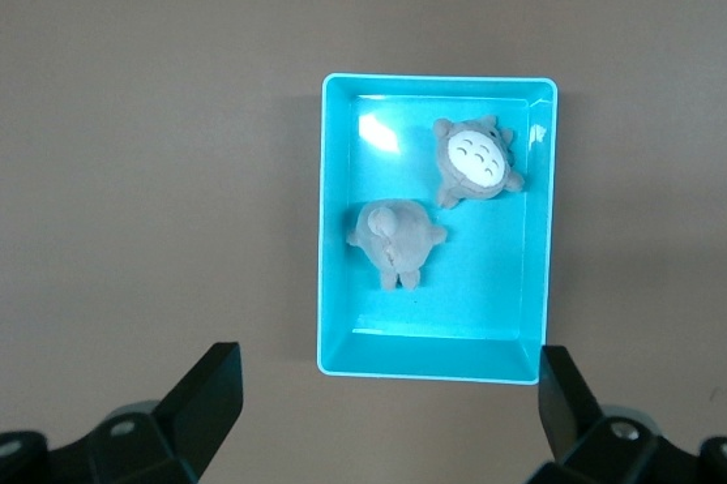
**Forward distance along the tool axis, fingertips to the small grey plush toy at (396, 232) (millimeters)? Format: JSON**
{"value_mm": 388}

